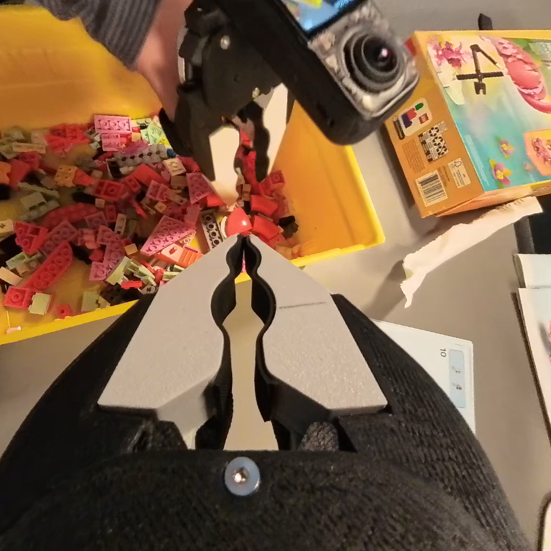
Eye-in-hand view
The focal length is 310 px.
- Work out whether the surface at (533, 510) or the surface at (46, 42) is the more distant one. Tell me briefly.
- The surface at (533, 510) is deeper.
- Camera-to-surface at (454, 382) range? Tell me briefly.
- That's 13.0 in.
- Estimate the distance between the camera and the surface at (17, 400). Tell me briefly.
- It's 8.5 in away.
- Please tell me the depth of the surface at (187, 40) as seen from the camera. Tell me briefly.
- 5.4 in from the camera.
- distance camera the surface at (173, 161)
Tell me briefly.
- I'd say 11.0 in.
- Find the depth of the surface at (59, 62). Tell me briefly.
- Approximately 8.4 in.
- distance the surface at (46, 42) and the surface at (59, 62)
Tell me briefly.
- ~0.6 in
